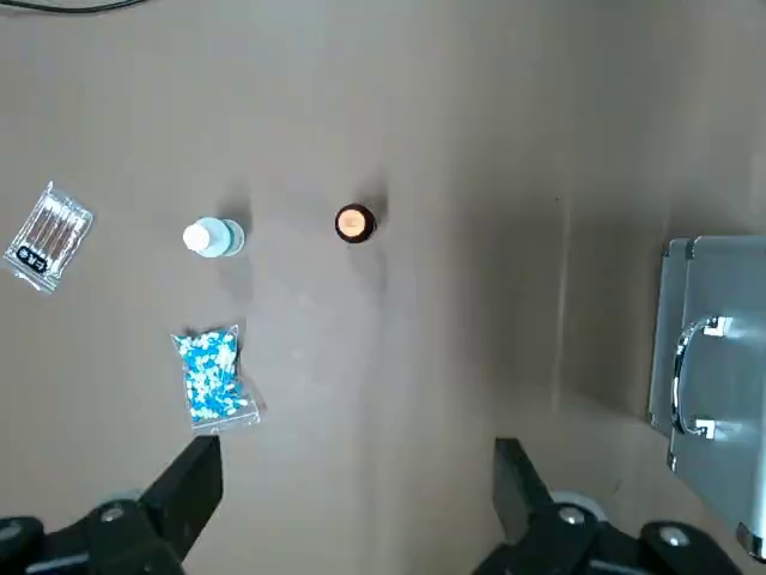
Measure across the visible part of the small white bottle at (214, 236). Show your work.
Real span: about 4.4 cm
Edges: (214, 218), (214, 256)
Span in the image = 256 - 218 = 38 px
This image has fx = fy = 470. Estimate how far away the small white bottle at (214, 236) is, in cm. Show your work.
Depth = focal length * real span / span in the image = 470 * 4.4 / 38 = 54.4 cm
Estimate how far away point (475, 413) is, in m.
0.617
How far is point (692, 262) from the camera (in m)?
0.505
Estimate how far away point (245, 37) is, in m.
0.570
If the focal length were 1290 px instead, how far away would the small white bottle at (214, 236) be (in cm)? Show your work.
Depth = focal length * real span / span in the image = 1290 * 4.4 / 38 = 149.4 cm
